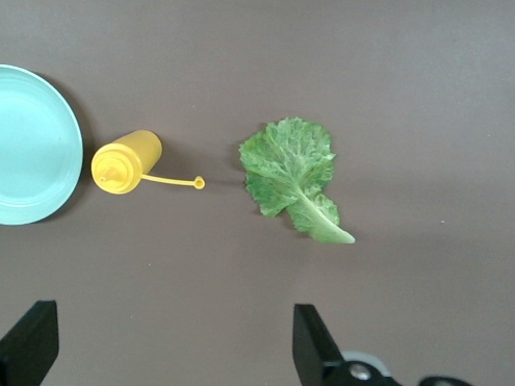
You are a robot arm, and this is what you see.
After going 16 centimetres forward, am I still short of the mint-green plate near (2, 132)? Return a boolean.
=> True
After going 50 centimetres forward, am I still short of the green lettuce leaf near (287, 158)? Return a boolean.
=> False
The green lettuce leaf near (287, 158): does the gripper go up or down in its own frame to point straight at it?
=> up
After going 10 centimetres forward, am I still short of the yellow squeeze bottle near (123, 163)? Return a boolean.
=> True
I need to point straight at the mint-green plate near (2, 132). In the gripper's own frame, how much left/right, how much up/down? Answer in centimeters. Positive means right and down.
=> [-24.4, -6.2]
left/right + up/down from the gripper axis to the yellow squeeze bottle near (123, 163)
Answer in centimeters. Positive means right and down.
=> [-6.1, -3.9]
